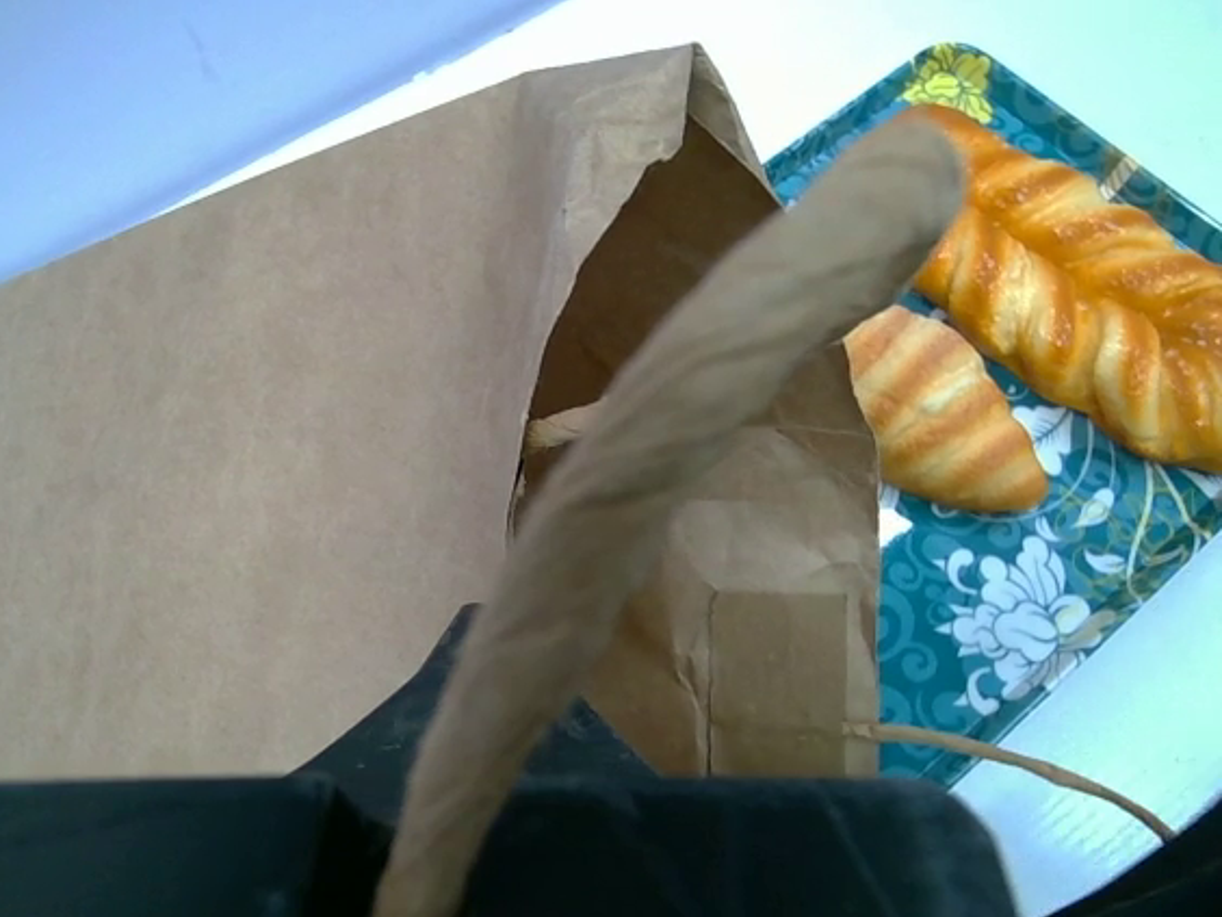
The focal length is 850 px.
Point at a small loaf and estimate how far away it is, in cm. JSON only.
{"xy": [1060, 280], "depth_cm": 37.5}
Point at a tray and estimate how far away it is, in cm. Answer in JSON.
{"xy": [997, 605], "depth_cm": 36.1}
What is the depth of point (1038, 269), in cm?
37.6
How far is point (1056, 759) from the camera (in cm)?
34.1
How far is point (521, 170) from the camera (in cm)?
16.2
